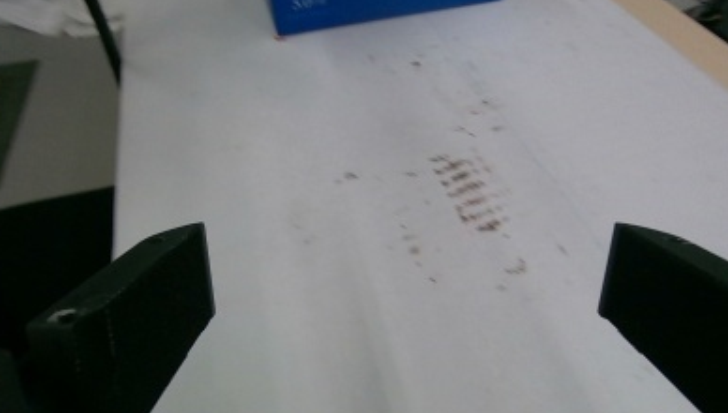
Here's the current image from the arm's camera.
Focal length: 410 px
(1) the depth at the spot at pixel (212, 44)? Tell me briefly.
Solution: About 15.6 in from the camera.
(2) Work out how far the spot at pixel (250, 395) is from the camera's viewpoint. Answer in a sentence.
Solution: That's 8.4 in.
(3) How far is the spot at pixel (620, 241) from the spot at pixel (250, 395)? Tell me briefly.
Solution: Around 7.6 in, point to point.
(4) Can you tell me which is farther away, the spot at pixel (137, 342) or the spot at pixel (398, 115)? Answer in a sentence.
Solution: I'd go with the spot at pixel (398, 115).
